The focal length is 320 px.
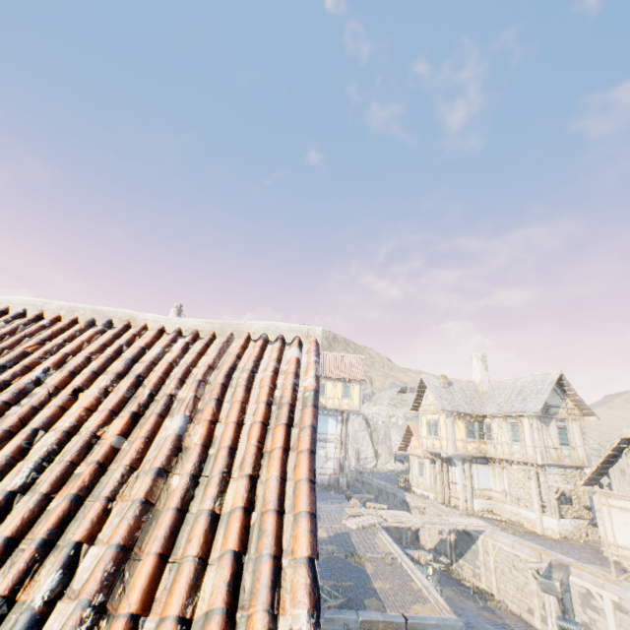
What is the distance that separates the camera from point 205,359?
3035 mm

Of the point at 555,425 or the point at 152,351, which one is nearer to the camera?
the point at 152,351

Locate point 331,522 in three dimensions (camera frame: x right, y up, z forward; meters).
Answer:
(0.94, -11.94, 18.16)

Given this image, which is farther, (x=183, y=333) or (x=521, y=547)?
(x=521, y=547)

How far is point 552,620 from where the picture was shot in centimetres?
1463

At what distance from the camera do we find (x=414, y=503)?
24688 millimetres

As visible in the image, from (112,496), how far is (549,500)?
2581 centimetres

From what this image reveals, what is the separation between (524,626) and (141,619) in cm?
2258

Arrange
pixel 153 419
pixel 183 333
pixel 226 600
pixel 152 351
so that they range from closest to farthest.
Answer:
pixel 226 600, pixel 153 419, pixel 152 351, pixel 183 333

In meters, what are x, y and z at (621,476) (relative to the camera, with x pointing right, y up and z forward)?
(15.46, -8.16, 15.88)

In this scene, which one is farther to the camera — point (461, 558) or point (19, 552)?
point (461, 558)

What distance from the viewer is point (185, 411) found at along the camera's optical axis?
2.31 metres

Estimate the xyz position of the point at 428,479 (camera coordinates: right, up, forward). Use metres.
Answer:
(10.29, -14.93, 28.52)

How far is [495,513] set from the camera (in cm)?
2256

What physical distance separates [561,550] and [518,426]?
7.07 m

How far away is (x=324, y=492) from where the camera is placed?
26500 millimetres

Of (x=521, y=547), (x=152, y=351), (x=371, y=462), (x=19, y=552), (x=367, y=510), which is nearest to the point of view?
(x=19, y=552)

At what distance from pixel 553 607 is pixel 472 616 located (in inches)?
148

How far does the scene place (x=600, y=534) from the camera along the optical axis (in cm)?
1645

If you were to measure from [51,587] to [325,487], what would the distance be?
2983cm

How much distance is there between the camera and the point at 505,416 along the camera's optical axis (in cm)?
2283

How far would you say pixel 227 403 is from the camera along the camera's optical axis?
8.31 ft

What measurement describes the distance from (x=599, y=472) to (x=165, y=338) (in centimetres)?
2251
